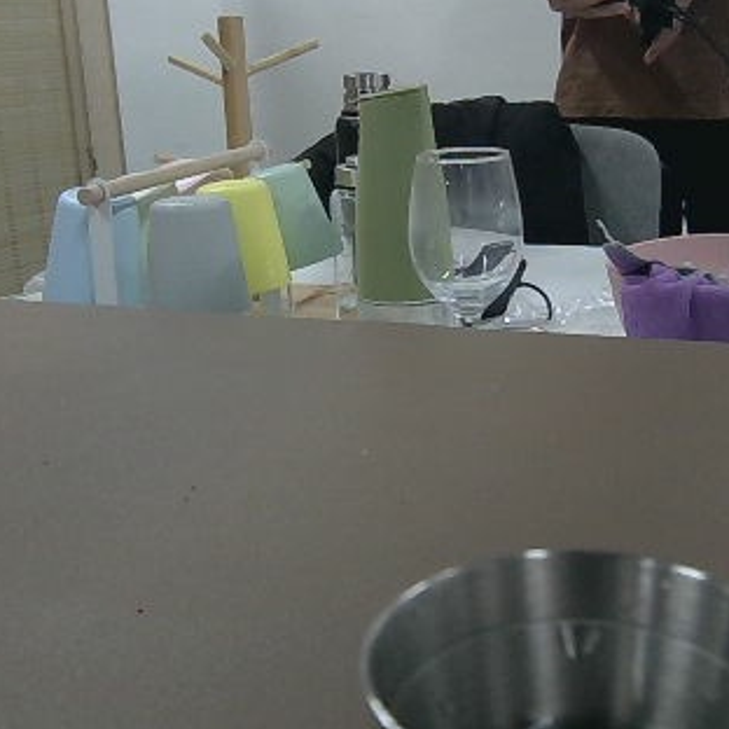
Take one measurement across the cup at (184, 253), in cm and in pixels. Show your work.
True size: about 6.3 cm
Opposite edges: (148, 253), (239, 253)
Size in pixels = 239 - 148 = 91 px
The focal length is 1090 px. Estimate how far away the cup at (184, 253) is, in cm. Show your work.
Depth = focal length * true size / size in pixels = 1090 * 6.3 / 91 = 75.5 cm
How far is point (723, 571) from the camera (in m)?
0.357
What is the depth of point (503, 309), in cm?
100.9
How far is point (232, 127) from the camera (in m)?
1.045
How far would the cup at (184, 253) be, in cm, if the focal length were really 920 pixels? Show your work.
Depth = focal length * true size / size in pixels = 920 * 6.3 / 91 = 63.7 cm
